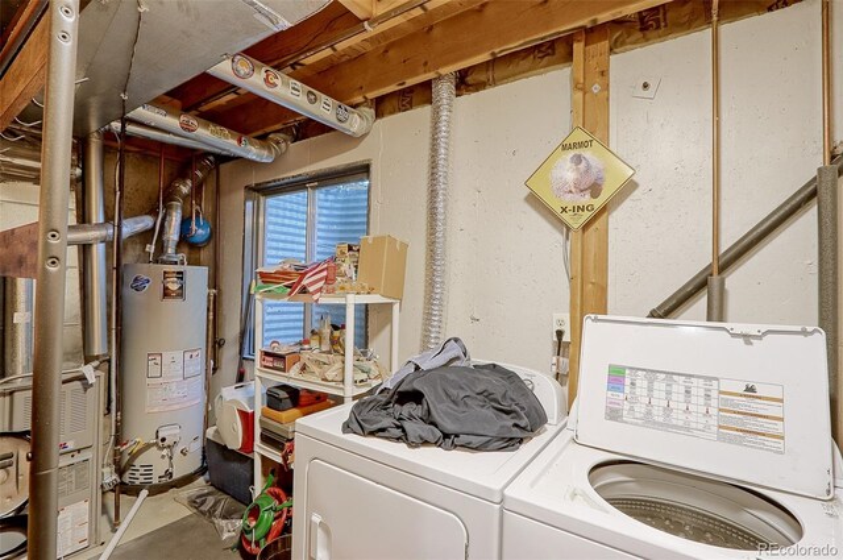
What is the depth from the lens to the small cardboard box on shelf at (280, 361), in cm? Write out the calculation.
Edges: (260, 357), (299, 359)
Actual size parallel to the image plane ≈ 21.1 cm
Size in pixels = sqrt((299 - 260)^2 + (359 - 357)^2) = 39 px
Focal length ≈ 390 px
Depth = focal length * actual size / size in pixels = 390 * 21.1 / 39 = 211.0 cm
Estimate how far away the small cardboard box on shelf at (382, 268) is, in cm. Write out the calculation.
Edges: (383, 234), (383, 296)
Actual size parallel to the image plane ≈ 33.2 cm
Size in pixels = 296 - 234 = 62 px
Depth = focal length * actual size / size in pixels = 390 * 33.2 / 62 = 208.8 cm
